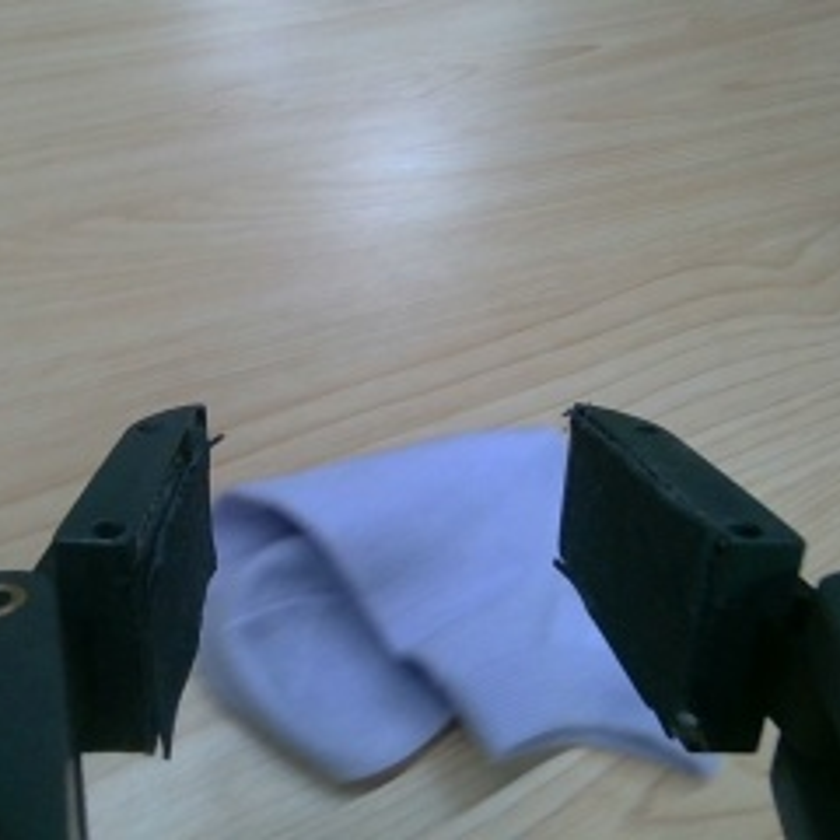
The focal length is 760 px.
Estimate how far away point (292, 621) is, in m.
0.18
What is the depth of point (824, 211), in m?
0.30
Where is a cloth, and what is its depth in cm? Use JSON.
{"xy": [397, 621], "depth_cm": 17.5}
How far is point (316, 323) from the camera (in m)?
0.25
